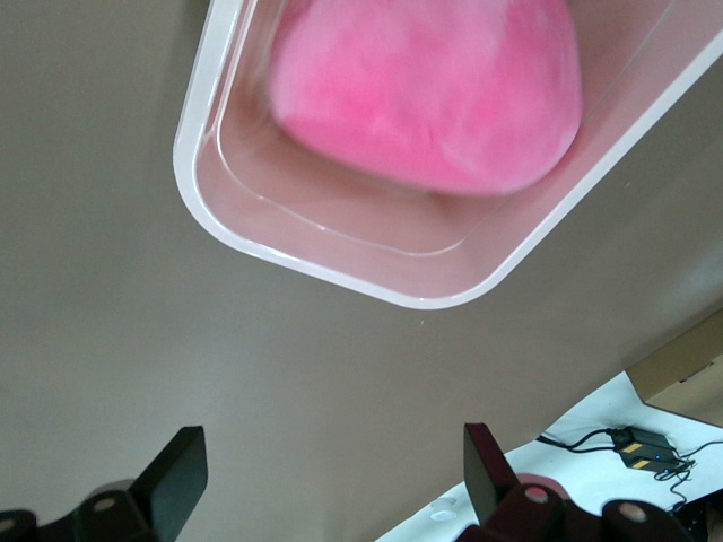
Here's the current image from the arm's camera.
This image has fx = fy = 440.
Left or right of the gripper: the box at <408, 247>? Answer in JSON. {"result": "right"}
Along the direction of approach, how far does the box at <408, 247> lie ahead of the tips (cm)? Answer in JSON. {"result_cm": 20.2}
